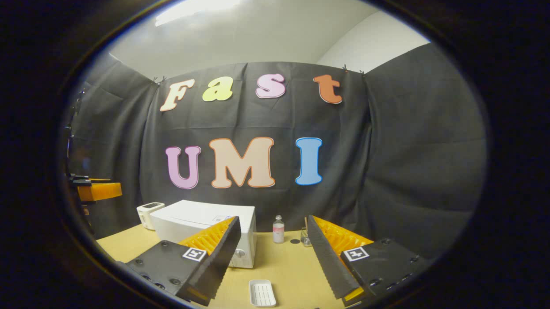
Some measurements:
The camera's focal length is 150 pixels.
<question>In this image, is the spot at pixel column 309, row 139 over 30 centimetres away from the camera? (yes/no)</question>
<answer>Yes</answer>
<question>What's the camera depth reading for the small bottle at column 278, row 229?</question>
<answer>63.9 centimetres</answer>
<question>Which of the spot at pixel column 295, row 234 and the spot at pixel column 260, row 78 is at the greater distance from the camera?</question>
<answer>The spot at pixel column 260, row 78</answer>
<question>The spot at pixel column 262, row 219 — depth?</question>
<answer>77.5 centimetres</answer>
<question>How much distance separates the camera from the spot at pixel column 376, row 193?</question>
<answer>68.2 centimetres</answer>
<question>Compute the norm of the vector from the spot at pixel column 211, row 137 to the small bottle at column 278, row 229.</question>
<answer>71.3 centimetres</answer>
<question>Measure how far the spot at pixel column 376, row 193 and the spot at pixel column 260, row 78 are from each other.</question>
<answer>117.0 centimetres</answer>
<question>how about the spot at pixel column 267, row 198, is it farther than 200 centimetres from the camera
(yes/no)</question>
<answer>No</answer>
